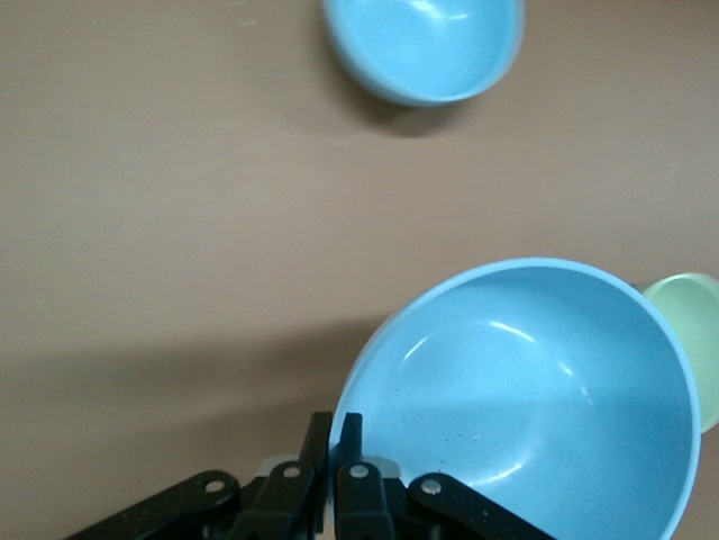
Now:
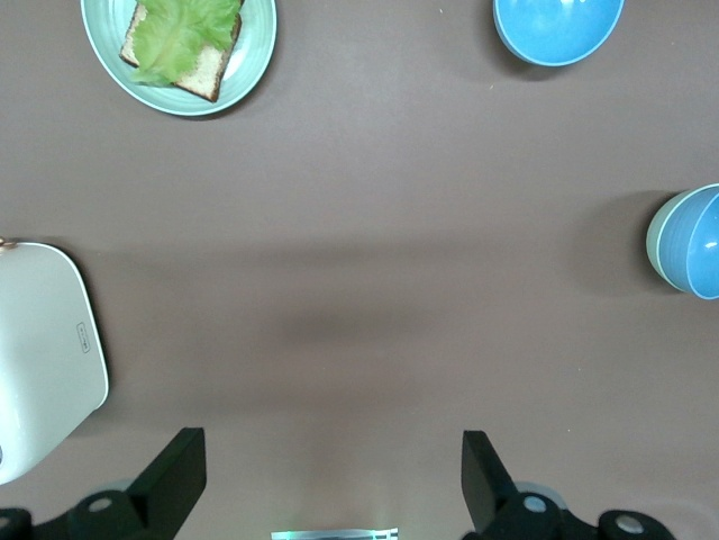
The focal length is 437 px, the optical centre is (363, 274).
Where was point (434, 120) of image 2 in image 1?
[252, 196]
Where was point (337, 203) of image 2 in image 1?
[64, 359]
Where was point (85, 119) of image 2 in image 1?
out of view
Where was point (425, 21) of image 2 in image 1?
[221, 35]
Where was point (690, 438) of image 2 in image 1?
out of view
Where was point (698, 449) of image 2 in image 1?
out of view
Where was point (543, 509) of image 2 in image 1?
on the gripper
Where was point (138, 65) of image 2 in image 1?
out of view
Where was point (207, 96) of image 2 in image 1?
out of view
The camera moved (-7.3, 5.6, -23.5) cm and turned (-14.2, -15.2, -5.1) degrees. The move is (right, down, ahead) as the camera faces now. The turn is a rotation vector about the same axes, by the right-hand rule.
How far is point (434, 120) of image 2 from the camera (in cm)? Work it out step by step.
Match in image 1: (252, 196)
Lens distortion: small
Without the rotation = (252, 196) rotated by (14.2, 15.2, 5.1) degrees = (379, 75)
Parallax in x = 379 - 434 = -55 px
Pixels from centre = 379 - 363 = 16 px
Depth = (focal length * move right - pixels from centre * move ahead) / parallax = (437 * (-7.3) - 16 * (-23.5)) / (-55) = (-3190.1 - (-376)) / (-55) = -2814.1 / (-55) = 51.2 cm
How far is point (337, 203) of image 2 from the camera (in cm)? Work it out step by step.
Match in image 1: (64, 359)
Lens distortion: small
Without the rotation = (64, 359) rotated by (14.2, 15.2, 5.1) degrees = (212, 227)
Parallax in x = 212 - 337 = -125 px
Pixels from centre = 212 - 363 = -151 px
Depth = (focal length * move right - pixels from centre * move ahead) / parallax = (437 * (-7.3) - (-151) * (-23.5)) / (-125) = (-3190.1 - 3548.5) / (-125) = -6738.6 / (-125) = 53.9 cm
